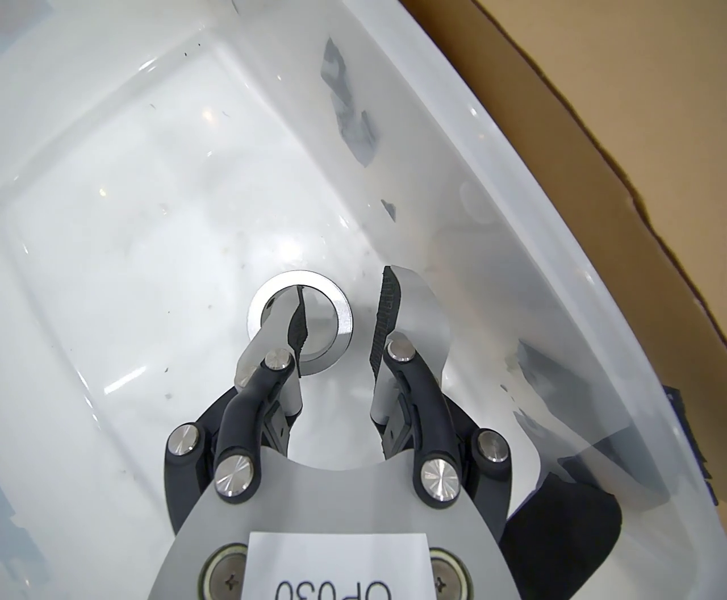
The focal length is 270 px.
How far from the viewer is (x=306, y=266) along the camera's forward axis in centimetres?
13.8

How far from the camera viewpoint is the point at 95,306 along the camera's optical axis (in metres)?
0.14

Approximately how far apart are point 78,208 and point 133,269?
4.7 centimetres

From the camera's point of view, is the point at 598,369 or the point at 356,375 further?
the point at 356,375

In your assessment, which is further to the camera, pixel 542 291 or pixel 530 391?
pixel 530 391

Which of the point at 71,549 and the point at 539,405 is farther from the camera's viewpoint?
the point at 71,549

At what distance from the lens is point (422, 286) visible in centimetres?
10.0

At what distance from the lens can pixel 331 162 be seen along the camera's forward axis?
0.13m

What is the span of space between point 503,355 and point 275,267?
4.22 inches

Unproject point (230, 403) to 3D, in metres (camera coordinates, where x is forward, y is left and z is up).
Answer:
(0.075, 0.032, -0.029)

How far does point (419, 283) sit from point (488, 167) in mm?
54

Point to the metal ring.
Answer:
(304, 280)

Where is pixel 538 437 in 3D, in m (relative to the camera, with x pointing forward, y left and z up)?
(0.102, -0.074, -0.054)

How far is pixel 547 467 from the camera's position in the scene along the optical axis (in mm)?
108

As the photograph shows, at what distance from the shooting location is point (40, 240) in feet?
0.47

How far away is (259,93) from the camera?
0.452 feet

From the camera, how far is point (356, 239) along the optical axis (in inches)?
5.39

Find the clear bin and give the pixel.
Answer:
(454, 171)

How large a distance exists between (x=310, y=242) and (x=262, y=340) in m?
0.06
